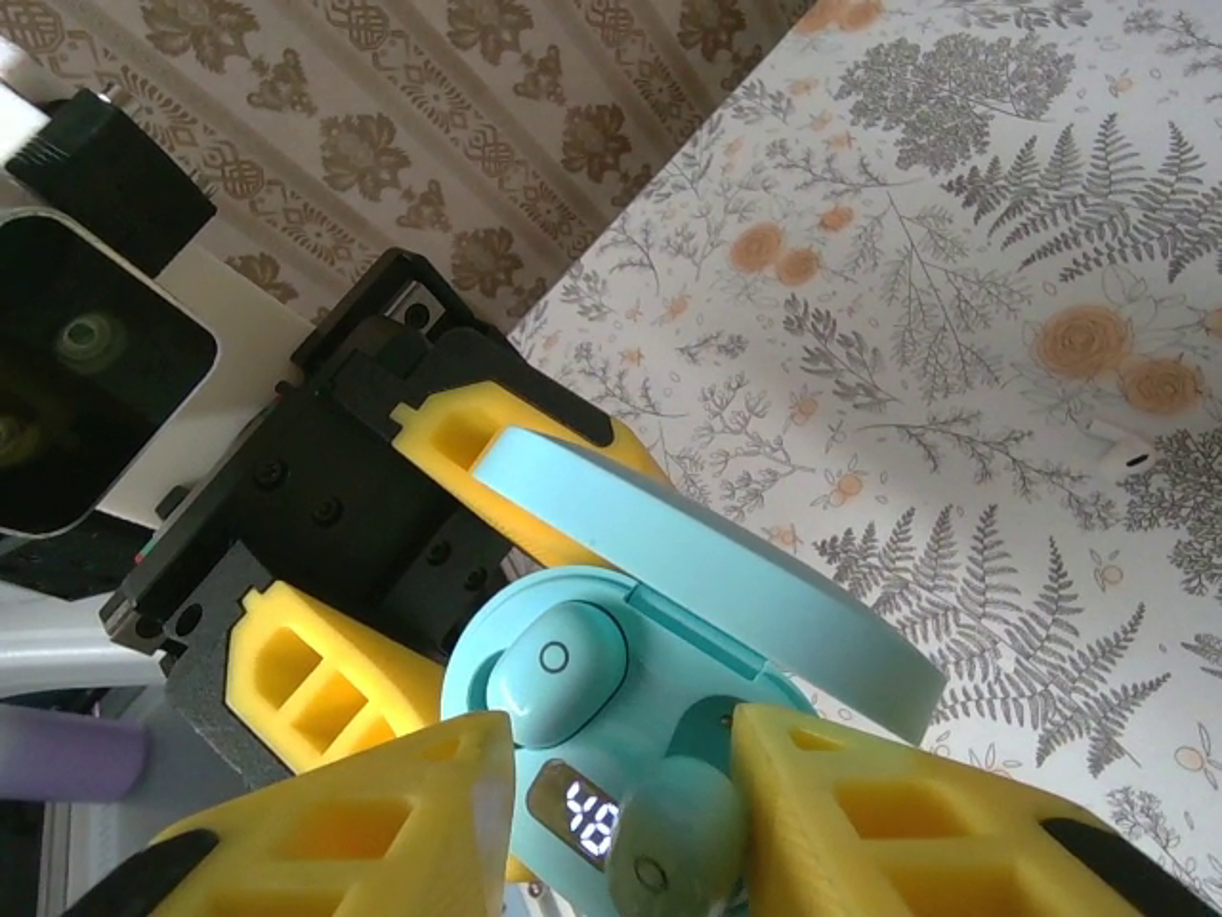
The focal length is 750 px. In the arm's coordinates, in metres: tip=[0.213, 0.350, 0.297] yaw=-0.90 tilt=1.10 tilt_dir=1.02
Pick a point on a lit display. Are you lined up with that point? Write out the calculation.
Lit display: pixel (571, 818)
Where the gripper would land, going straight down: (645, 747)
Error right in the image: about -0.012 m
Error up in the image: about -0.007 m
Image right, in the arm's axes = (cos(yaw), sin(yaw)) = (cos(-0.90), sin(-0.90)) = (0.622, -0.783)
Image up, in the arm's axes = (-sin(yaw), cos(yaw)) = (0.783, 0.622)
Move = error right * image right + error up * image up = -0.012 * (0.622, -0.783) + (-0.007) * (0.783, 0.622) = (-0.013, 0.005) m
Goal = tip + move = (0.213, 0.350) + (-0.013, 0.005) = (0.200, 0.355) m
Distance to move = sqrt((-0.013)^2 + 0.005^2) = 0.014 m
Lined up (within 0.02 m)? 0.014 < 0.02, so yes
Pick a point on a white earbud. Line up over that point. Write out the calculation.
White earbud: pixel (1127, 453)
Where the gripper would land, going straight down: (645, 747)
Error right in the image: about 0.088 m
Error up in the image: about 0.153 m
Image right, in the arm's axes = (cos(yaw), sin(yaw)) = (cos(-0.90), sin(-0.90)) = (0.622, -0.783)
Image up, in the arm's axes = (-sin(yaw), cos(yaw)) = (0.783, 0.622)
Move = error right * image right + error up * image up = 0.088 * (0.622, -0.783) + 0.153 * (0.783, 0.622) = (0.175, 0.026) m
Goal = tip + move = (0.213, 0.350) + (0.175, 0.026) = (0.388, 0.376) m
Distance to move = sqrt(0.175^2 + 0.026^2) = 0.177 m
Lined up before the move (within 0.02 m)? 0.177 >= 0.02, so no
